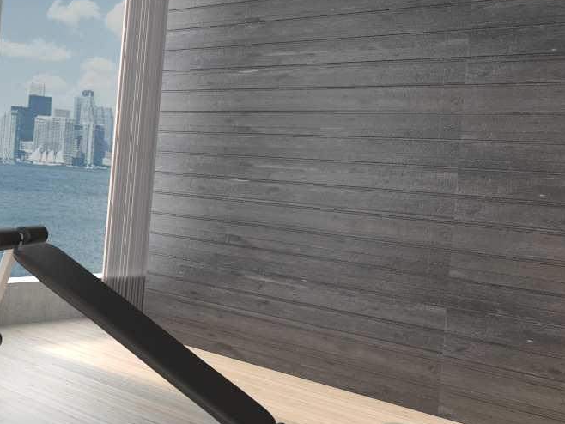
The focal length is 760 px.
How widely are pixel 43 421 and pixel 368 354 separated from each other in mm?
1595

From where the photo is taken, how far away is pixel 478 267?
346 cm

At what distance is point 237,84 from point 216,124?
0.87 ft

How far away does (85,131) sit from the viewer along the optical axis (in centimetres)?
3294

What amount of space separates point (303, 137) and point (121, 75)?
1621 millimetres

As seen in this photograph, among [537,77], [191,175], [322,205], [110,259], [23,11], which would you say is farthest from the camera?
[23,11]

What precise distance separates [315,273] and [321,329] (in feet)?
0.93

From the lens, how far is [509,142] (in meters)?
3.39

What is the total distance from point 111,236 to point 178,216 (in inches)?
29.3

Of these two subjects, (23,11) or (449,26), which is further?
(23,11)

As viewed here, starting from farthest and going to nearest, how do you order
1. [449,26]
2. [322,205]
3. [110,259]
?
[110,259] → [322,205] → [449,26]

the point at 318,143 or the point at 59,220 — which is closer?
the point at 318,143

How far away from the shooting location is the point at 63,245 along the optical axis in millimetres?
32906

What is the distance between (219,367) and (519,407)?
4.98 ft

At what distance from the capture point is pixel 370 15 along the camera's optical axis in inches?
150

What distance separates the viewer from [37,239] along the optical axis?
297cm

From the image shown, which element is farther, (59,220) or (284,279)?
(59,220)

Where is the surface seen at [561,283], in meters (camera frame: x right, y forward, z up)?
(1.15, 3.25, -0.29)

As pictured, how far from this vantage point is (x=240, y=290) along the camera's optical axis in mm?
4272

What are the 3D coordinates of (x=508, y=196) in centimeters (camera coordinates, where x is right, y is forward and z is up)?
(98, 339, 7)

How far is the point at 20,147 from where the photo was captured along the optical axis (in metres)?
31.9

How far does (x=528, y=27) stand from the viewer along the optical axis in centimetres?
335

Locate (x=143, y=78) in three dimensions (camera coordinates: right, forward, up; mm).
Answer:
(-961, 5198, 926)
